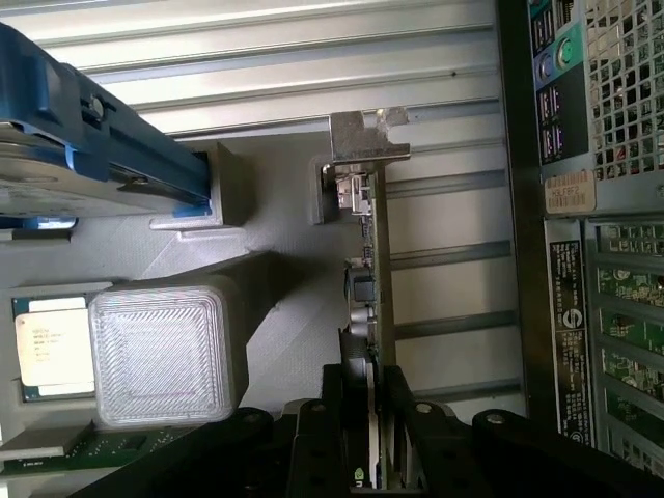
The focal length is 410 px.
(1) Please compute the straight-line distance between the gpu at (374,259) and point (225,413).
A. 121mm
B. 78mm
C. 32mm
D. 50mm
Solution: B. 78mm
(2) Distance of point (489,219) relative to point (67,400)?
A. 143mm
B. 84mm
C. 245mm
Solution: C. 245mm
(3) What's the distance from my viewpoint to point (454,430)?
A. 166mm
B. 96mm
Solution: B. 96mm
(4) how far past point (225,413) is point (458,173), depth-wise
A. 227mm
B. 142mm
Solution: B. 142mm
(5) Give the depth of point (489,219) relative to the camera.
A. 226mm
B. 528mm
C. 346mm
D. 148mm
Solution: A. 226mm
